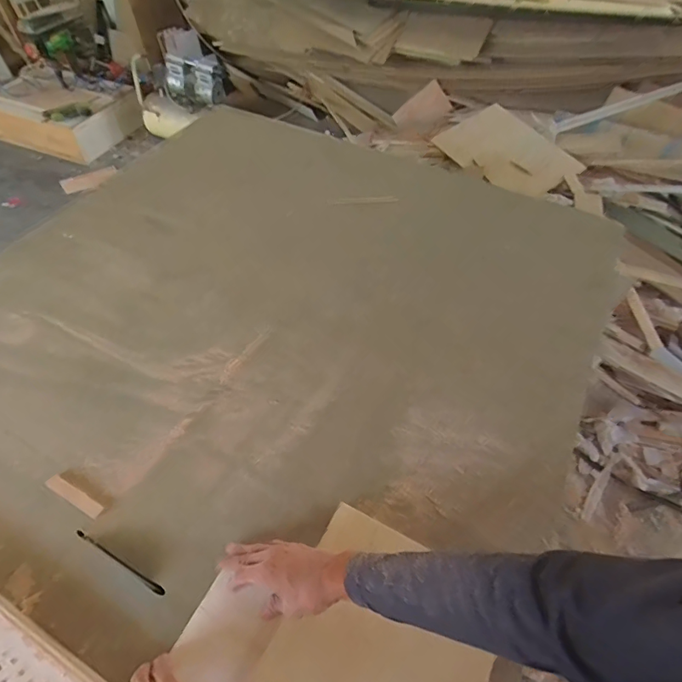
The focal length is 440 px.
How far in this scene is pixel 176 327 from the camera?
0.82 meters

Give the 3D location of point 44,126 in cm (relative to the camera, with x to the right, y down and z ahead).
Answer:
(-154.8, -112.1, 229.2)

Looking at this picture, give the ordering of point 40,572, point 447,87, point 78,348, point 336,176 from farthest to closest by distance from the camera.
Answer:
point 447,87, point 336,176, point 78,348, point 40,572

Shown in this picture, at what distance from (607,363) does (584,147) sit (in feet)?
2.64

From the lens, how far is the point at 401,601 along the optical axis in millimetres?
451

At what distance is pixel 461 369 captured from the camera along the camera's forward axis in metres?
0.78

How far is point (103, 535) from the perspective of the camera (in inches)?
24.10

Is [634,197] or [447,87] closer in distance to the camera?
[634,197]

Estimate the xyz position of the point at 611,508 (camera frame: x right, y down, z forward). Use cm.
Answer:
(84.5, 52.4, 137.3)

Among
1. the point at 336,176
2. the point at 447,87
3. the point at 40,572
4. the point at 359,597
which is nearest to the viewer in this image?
the point at 359,597

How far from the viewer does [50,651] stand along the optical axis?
0.52m

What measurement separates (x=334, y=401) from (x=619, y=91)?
1936 millimetres

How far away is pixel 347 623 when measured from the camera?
0.54 meters

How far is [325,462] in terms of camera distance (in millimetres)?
685

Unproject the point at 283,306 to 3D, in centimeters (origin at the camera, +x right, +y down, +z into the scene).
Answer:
(-11.9, -7.1, 90.9)

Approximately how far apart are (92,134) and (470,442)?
2.46 metres

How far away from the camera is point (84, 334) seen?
0.82 meters

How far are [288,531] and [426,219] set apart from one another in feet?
2.48

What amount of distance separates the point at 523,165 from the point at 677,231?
595 millimetres

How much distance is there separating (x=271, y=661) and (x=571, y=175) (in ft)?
5.36

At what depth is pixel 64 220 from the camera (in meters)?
1.02

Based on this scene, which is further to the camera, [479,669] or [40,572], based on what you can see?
[40,572]
